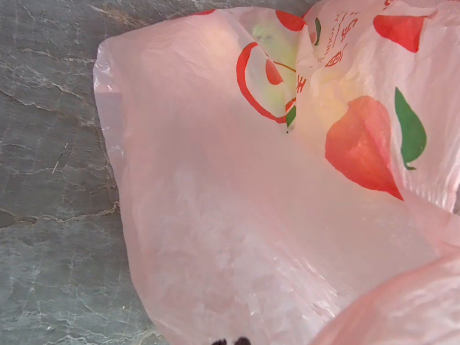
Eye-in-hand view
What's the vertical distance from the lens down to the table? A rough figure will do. About 257 mm
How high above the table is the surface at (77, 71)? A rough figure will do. About 0 mm
